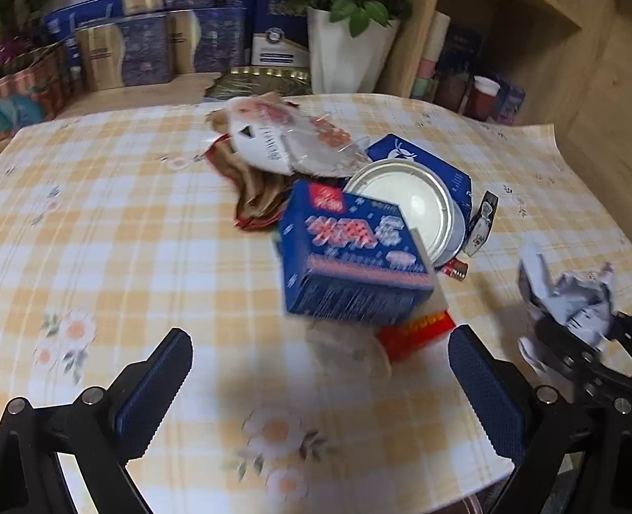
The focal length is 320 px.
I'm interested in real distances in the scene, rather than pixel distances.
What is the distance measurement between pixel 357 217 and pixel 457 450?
0.187m

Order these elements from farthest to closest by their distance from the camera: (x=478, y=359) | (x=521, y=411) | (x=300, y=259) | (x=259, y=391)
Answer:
(x=259, y=391) > (x=300, y=259) > (x=478, y=359) > (x=521, y=411)

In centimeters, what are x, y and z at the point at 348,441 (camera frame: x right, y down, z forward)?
(2.1, 12.5, 18.7)

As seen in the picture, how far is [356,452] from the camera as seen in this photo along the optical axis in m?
0.182

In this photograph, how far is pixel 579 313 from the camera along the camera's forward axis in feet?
0.507

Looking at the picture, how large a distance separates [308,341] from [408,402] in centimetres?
8.9

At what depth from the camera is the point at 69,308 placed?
0.207m

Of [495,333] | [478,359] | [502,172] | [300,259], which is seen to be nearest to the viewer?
[478,359]

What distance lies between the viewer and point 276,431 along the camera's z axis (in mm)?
186

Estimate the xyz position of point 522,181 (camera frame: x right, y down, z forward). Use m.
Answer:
(0.358, -0.126, 0.454)

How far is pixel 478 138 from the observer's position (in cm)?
51.7

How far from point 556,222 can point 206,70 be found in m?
0.783

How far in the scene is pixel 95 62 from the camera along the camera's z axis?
1.598 ft

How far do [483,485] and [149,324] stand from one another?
0.284 metres

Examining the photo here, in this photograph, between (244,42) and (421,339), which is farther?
(244,42)

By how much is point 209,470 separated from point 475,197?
42.7 centimetres

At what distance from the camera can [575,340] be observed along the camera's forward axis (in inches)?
5.77

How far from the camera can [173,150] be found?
0.360 metres

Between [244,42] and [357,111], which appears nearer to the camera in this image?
[357,111]

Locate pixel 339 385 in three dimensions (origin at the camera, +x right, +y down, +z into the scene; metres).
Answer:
(0.017, 0.092, 0.213)

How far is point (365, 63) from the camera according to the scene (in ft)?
1.628

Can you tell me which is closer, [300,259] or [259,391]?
[300,259]

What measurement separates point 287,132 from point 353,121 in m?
0.247
